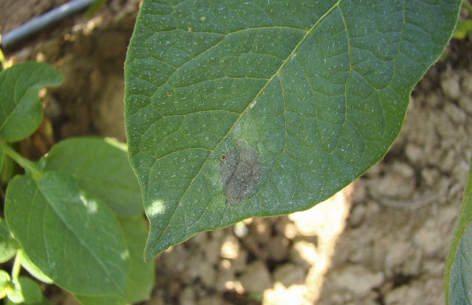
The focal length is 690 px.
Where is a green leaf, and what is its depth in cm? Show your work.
Location: (67, 234)
Opposite edges: (13, 179), (123, 290)
Size in pixels = sqrt((123 - 13)^2 + (290 - 179)^2) = 156 px
Actual size ≈ 5.1 cm
Distance from the camera = focal length * actual size / size in pixels = 690 * 5.1 / 156 = 22.6 cm
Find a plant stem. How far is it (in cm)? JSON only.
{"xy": [16, 268], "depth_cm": 23.2}
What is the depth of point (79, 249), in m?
0.23
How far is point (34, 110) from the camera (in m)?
0.23
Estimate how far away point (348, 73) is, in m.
0.18
